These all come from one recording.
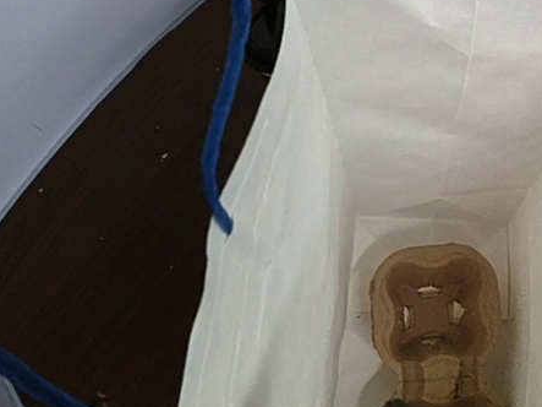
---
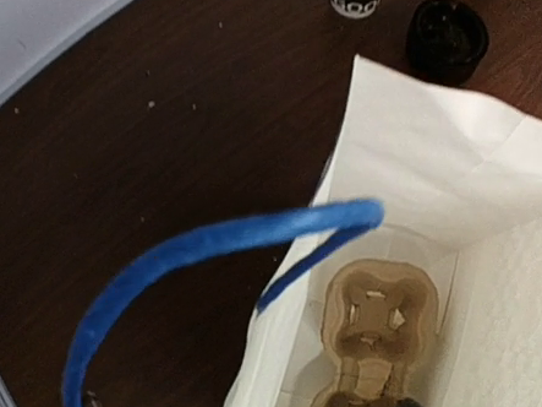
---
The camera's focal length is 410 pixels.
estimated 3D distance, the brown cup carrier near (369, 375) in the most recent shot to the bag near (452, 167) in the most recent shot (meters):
0.222
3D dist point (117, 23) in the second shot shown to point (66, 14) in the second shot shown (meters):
0.080
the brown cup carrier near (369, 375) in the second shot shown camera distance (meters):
0.349
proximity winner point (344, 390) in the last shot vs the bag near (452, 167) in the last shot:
bag near (452, 167) in the last shot
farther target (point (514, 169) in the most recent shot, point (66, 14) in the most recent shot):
point (66, 14) in the most recent shot
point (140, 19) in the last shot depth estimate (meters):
0.513
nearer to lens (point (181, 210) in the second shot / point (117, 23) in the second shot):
point (181, 210) in the second shot
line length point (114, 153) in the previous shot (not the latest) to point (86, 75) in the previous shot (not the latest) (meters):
0.150
